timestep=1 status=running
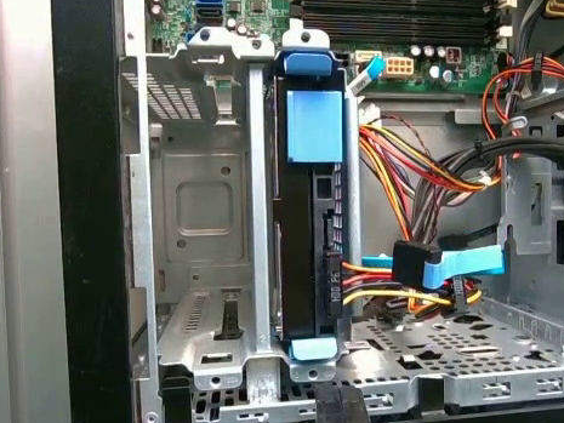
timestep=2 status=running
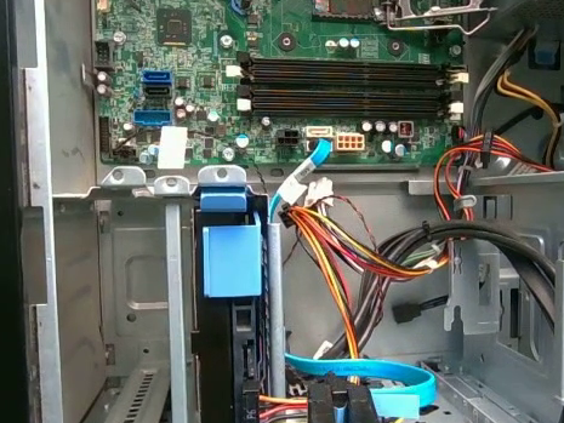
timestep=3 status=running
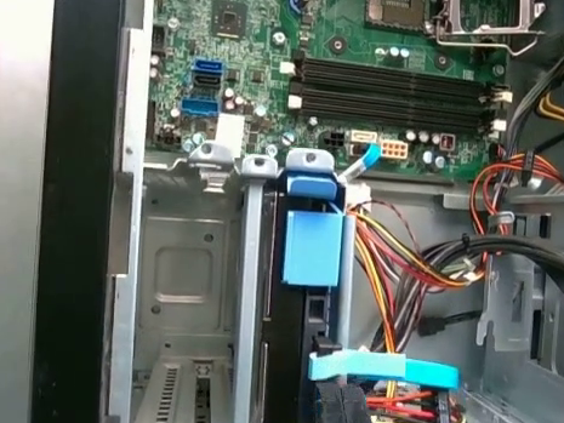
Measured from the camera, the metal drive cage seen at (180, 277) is 317 mm away.
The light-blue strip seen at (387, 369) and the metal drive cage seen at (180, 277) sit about 182 mm from each other.
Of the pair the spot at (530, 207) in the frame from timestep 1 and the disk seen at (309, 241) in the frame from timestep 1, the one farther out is the spot at (530, 207) in the frame from timestep 1.
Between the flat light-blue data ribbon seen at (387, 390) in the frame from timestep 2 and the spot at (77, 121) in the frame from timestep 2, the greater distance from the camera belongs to the spot at (77, 121) in the frame from timestep 2.
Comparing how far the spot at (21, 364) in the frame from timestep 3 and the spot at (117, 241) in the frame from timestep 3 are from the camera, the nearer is the spot at (117, 241) in the frame from timestep 3.
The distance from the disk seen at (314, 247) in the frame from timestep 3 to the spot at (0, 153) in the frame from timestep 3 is 232 mm.
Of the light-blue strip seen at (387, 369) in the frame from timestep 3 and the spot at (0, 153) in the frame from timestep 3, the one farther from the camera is the spot at (0, 153) in the frame from timestep 3.
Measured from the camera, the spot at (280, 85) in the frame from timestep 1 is 179 mm away.
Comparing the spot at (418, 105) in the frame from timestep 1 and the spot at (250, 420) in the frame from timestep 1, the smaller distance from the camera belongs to the spot at (250, 420) in the frame from timestep 1.
